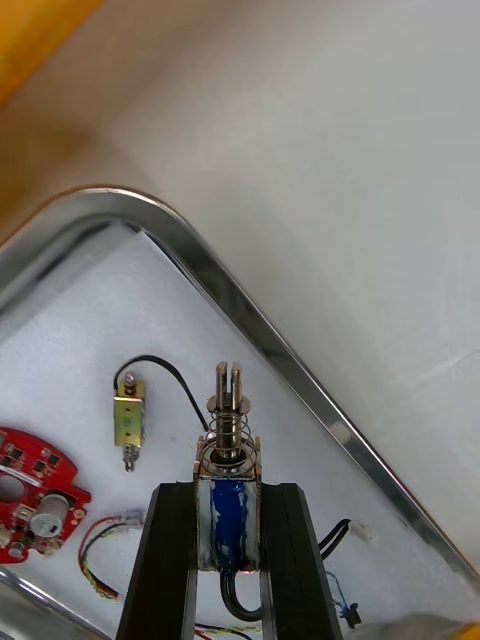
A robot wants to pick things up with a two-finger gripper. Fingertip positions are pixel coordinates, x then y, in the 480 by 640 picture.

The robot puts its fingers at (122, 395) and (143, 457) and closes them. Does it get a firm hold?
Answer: No

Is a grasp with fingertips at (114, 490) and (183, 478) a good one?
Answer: No

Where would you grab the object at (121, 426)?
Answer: [[97, 424], [169, 422]]

